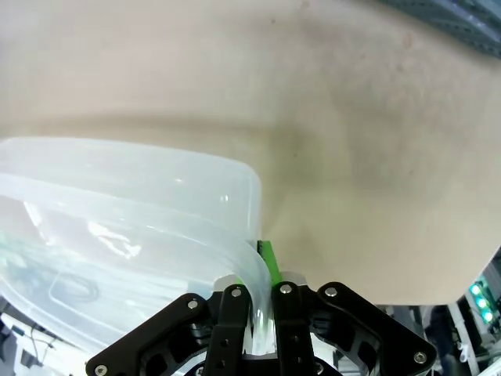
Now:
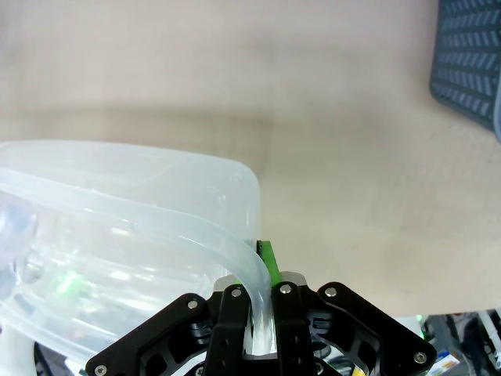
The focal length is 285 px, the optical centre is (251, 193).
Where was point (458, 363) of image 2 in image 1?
hidden
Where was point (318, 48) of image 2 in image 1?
out of view
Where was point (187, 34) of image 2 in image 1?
out of view
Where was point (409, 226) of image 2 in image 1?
[258, 165]
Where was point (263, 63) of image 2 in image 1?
out of view
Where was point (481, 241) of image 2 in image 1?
[400, 205]
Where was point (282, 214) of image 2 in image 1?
[87, 141]
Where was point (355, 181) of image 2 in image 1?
[158, 92]
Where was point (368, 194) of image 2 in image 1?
[179, 111]
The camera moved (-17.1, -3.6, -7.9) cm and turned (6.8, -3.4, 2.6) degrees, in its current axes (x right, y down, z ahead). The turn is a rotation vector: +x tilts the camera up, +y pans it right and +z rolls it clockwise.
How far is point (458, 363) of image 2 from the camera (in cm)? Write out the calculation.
Same point in image 1: hidden, so can't triangulate
Depth ≈ 106.6 cm
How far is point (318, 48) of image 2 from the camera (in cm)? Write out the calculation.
Same point in image 1: out of view, so can't triangulate
Depth ≈ 23.5 cm
